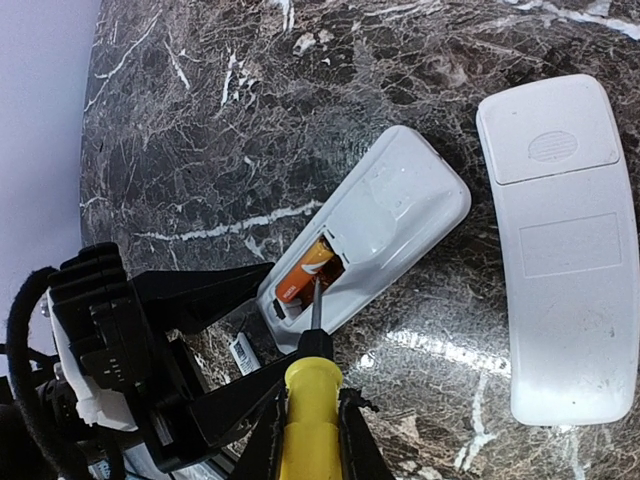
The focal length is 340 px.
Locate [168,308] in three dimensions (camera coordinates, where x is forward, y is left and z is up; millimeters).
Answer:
(172, 77, -37)

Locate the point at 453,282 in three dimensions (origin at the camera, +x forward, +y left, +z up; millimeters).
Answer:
(142, -63, -19)

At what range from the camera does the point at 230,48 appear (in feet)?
0.712

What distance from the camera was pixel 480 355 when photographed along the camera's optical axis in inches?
5.35

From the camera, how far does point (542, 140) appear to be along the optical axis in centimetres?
9.8

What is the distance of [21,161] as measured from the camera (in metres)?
0.426

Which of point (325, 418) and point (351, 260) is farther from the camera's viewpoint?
point (351, 260)

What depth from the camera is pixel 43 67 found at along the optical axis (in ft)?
1.374

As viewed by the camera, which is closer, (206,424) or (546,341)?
(546,341)

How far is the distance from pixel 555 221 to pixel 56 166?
66.1cm

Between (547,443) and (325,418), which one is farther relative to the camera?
(547,443)

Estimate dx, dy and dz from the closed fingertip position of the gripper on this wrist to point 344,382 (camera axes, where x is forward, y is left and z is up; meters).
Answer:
(0.092, -0.019, -0.030)

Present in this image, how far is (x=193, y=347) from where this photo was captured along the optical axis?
28.6 cm

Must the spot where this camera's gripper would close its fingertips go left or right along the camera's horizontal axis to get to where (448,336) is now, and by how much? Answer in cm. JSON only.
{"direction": "right", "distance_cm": 6.3}

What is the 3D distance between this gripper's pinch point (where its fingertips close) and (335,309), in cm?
6.9

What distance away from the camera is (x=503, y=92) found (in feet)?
0.345

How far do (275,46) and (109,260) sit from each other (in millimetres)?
168

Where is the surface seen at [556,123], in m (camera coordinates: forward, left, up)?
(0.094, -0.086, 0.041)

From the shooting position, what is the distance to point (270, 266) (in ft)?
0.638

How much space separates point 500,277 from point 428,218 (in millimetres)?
43

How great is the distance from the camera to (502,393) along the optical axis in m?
0.129

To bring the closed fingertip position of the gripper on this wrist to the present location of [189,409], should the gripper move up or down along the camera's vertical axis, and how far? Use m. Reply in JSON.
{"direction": "down", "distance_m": 0.023}

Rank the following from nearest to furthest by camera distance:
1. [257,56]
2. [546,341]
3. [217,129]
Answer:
[546,341], [257,56], [217,129]

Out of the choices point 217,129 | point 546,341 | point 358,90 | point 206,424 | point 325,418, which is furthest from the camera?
point 217,129

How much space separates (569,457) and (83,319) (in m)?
0.204

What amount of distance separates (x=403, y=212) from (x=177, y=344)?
0.499ft

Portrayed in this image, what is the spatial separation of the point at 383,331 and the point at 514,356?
0.226ft
